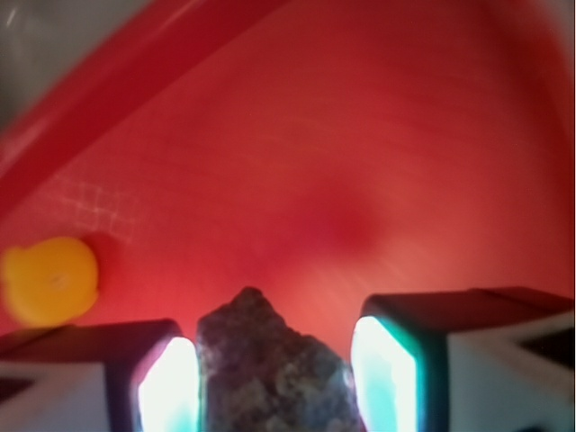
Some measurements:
What's the camera depth reading for the red tray at (360,136)? Tell me briefly.
=> The distance between the lens and the red tray at (360,136) is 9.2 cm.
Judging from the image, how far is pixel (374,232) from the red tray at (360,136)? Tell me briefly.
=> Taking depth into account, pixel (374,232) and the red tray at (360,136) are 3.1 cm apart.
What's the straight distance from pixel (165,73) over to the yellow rubber duck at (50,280)? Tell me briefly.
=> From pixel (165,73) to the yellow rubber duck at (50,280) it is 8.0 cm.
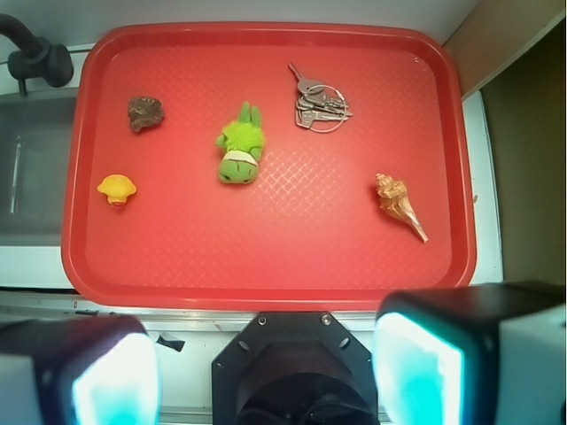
What's the camera depth reading for the rock at (145,113)? Tell me briefly.
=> The distance between the lens and the rock at (145,113) is 28.5 cm.
Judging from the image, how far is the rock at (145,113) from pixel (449,104)? Tell me briefly.
=> Taking depth into account, the rock at (145,113) and pixel (449,104) are 31.5 cm apart.
What's the straight distance from pixel (446,252) over to pixel (193,258)? Tell me briefly.
=> From pixel (446,252) to pixel (193,258) it is 25.6 cm.
